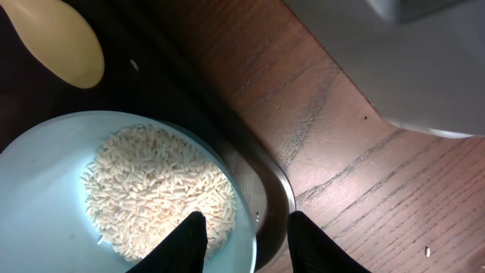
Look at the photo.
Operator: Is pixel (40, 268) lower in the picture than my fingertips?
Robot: Yes.
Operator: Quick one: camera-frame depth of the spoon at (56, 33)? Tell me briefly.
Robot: Maybe 12.2 centimetres.
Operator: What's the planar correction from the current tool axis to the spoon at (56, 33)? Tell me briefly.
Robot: 9.3 centimetres to the left and 6.5 centimetres up.
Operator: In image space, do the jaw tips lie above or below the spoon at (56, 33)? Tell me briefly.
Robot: The jaw tips appear below the spoon at (56, 33) in the shot.
